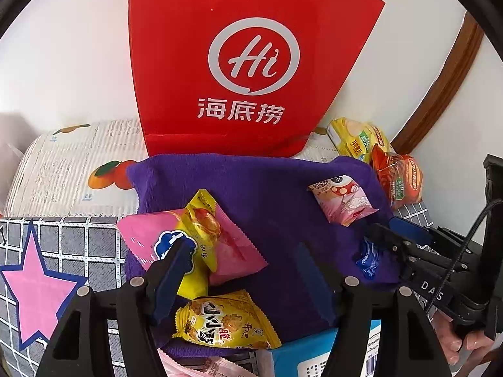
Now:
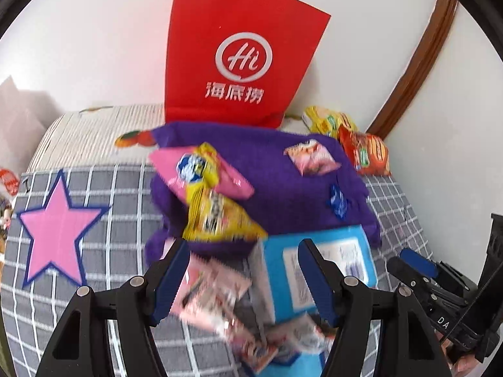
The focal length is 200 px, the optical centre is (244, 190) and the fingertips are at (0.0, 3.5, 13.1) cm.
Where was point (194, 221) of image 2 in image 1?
[185, 326]
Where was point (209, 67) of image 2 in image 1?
[200, 75]
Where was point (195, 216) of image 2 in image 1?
[185, 322]
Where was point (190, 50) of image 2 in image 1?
[166, 51]
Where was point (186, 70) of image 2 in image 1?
[164, 82]
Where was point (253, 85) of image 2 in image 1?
[269, 100]
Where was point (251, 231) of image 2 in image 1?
[259, 342]
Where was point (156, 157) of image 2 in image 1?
[128, 226]
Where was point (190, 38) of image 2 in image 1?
[164, 32]
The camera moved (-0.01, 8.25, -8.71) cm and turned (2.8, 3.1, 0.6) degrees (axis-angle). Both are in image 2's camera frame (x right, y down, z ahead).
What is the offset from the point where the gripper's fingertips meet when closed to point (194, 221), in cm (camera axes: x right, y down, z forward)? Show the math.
In image 1: (185, 326)
Lens distortion: too large to triangulate
Depth ≈ 20.1 cm
Right of the camera = (x - centre x) · depth / focal length = (194 - 244) · 20.1 / 200 = -5.0 cm
Down from the camera = (y - centre y) · depth / focal length = (221 - 190) · 20.1 / 200 = 3.1 cm
From the fingertips = (right, down, depth) - fingertips = (-5.0, 3.1, 20.1) - (0.0, 3.5, 13.1) = (-5.0, -0.4, 7.0) cm
Between the fingers? no
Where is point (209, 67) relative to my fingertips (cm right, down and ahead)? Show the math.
In image 1: (200, 75)
Lens distortion: large, but it has little effect on this depth
Corrected for the turn = (200, 75) rotated by (-2.8, -3.1, -0.6) degrees = (189, 87)
Parallax in x = 189 - 209 = -20 px
Pixels from centre = 189 - 244 = -55 px
Depth = (focal length · move right - pixels from centre · move ahead) / parallax = (200 · (-0.01) - (-55) · (-8.71)) / (-20) = (-2 - 479.05) / (-20) = -481.05 / (-20) = 24.1 cm
Right of the camera ≈ -4.9 cm
Down from the camera ≈ -17.5 cm
From the fingertips = (right, down, depth) - fingertips = (-4.9, -17.5, 24.1) - (0.0, 3.5, 13.1) = (-4.9, -21.0, 11.0) cm
Between the fingers? no
